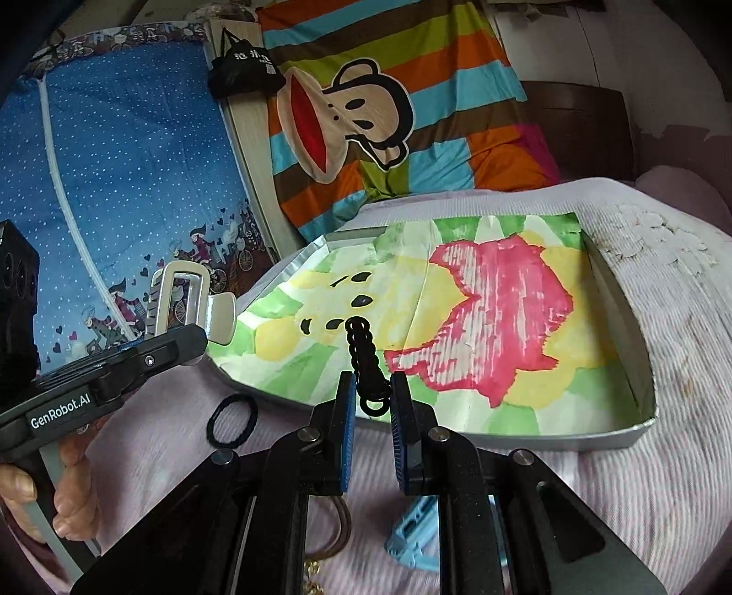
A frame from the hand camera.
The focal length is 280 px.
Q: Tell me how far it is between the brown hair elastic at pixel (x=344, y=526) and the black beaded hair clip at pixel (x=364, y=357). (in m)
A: 0.107 m
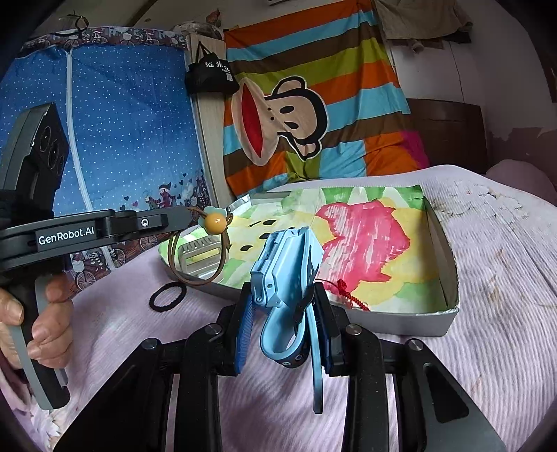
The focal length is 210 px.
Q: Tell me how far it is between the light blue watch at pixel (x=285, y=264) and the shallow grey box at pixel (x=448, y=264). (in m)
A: 0.172 m
